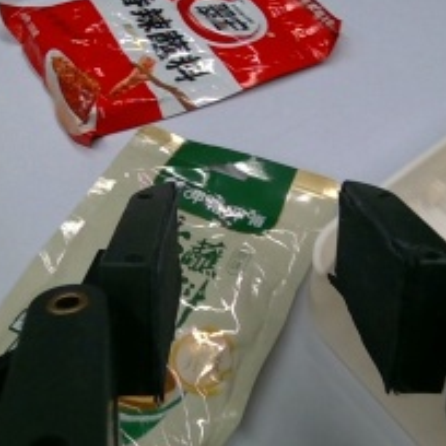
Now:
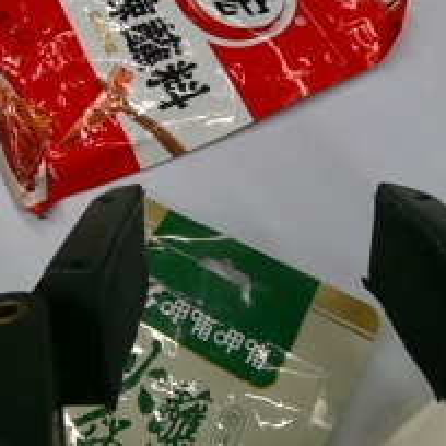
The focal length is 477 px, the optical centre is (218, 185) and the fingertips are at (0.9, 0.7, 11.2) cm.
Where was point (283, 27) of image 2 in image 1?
[259, 37]
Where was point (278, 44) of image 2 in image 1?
[256, 47]
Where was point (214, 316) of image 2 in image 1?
[222, 199]
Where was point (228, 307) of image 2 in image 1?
[232, 192]
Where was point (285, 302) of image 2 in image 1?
[273, 185]
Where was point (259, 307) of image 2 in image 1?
[254, 190]
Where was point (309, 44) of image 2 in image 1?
[277, 47]
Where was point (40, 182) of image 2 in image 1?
[92, 118]
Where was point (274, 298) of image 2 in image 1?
[265, 184]
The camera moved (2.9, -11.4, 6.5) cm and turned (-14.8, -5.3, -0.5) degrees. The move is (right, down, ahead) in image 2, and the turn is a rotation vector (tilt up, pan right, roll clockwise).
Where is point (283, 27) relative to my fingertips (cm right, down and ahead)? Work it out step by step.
Match in image 1: (259, 37)
Lens distortion: small
Without the rotation = (259, 37) rotated by (14.8, 5.3, 0.5) degrees = (314, -116)
Shift in y = -116 − 27 = -143 px
Pixels from centre = -116 − 185 = -301 px
Depth = (focal length × move down − pixels from centre × move ahead) ÷ shift = (477 × (-11.4) − (-301) × 6.5) ÷ (-143) = (-5437.8 − (-1956.5)) ÷ (-143) = -3481.3 ÷ (-143) = 24.3 cm
Right of the camera = (x − centre x) × depth ÷ focal length = (283 − 218) × 24.3 ÷ 477 = 3.3 cm
Down from the camera = (y − centre y) × depth ÷ focal length = (27 − 185) × 24.3 ÷ 477 = -8.0 cm
From the fingertips = (right, down, depth) − fingertips = (3.3, -8.0, 24.3) − (0.9, 0.7, 11.2) = (2.4, -8.7, 13.1) cm
If I closed now, would that point be between the fingertips? no
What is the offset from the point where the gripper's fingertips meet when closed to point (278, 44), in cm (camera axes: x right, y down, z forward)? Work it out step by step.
Match in image 1: (256, 47)
Lens distortion: small
Without the rotation = (256, 47) rotated by (14.8, 5.3, 0.5) degrees = (310, -103)
Shift in y = -103 − 44 = -147 px
Pixels from centre = -103 − 185 = -288 px
Depth = (focal length × move down − pixels from centre × move ahead) ÷ shift = (477 × (-11.4) − (-288) × 6.5) ÷ (-147) = (-5437.8 − (-1872)) ÷ (-147) = -3565.8 ÷ (-147) = 24.3 cm
Right of the camera = (x − centre x) × depth ÷ focal length = (278 − 218) × 24.3 ÷ 477 = 3.1 cm
Down from the camera = (y − centre y) × depth ÷ focal length = (44 − 185) × 24.3 ÷ 477 = -7.2 cm
From the fingertips = (right, down, depth) − fingertips = (3.1, -7.2, 24.3) − (0.9, 0.7, 11.2) = (2.2, -7.9, 13.1) cm
If I closed now, would that point be between the fingertips? no
